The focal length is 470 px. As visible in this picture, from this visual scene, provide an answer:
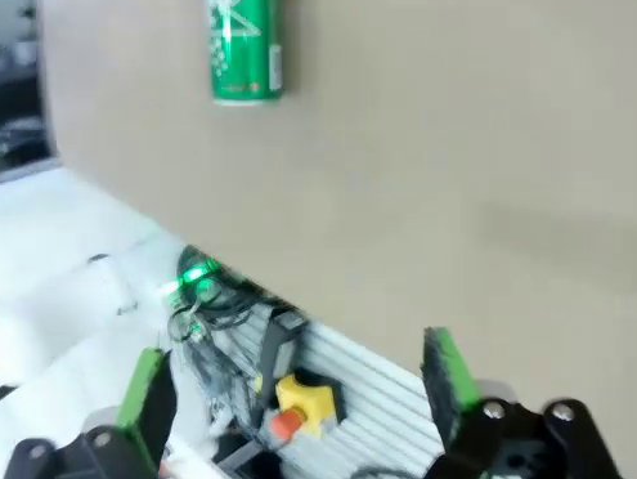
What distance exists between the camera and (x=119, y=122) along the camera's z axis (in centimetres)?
53.9

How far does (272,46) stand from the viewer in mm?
302

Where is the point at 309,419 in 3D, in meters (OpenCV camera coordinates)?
(-0.012, 0.255, 0.624)

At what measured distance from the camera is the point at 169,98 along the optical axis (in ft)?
1.46

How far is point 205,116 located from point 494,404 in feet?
1.24

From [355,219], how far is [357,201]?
14 millimetres

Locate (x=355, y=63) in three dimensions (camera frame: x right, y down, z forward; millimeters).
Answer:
(25, -116, 291)

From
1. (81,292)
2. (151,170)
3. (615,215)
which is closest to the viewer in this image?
(615,215)

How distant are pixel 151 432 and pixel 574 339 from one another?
25.0cm

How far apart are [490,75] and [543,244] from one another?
102 mm

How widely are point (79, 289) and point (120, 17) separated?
400 mm

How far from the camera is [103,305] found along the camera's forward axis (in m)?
0.64

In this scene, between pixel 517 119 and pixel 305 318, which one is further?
pixel 305 318

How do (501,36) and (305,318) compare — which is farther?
(305,318)

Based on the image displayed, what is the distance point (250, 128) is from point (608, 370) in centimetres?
32.8

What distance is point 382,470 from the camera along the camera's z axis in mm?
632

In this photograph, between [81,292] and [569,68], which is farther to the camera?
[81,292]

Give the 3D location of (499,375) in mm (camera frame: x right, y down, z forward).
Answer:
(129, 97, 302)

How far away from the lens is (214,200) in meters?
0.45

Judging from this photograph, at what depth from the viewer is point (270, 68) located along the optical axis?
307 mm

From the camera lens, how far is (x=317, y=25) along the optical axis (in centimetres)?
29.9

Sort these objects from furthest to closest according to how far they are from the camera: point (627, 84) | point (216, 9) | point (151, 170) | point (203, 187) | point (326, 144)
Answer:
point (151, 170) → point (203, 187) → point (326, 144) → point (216, 9) → point (627, 84)

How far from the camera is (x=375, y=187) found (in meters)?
0.32
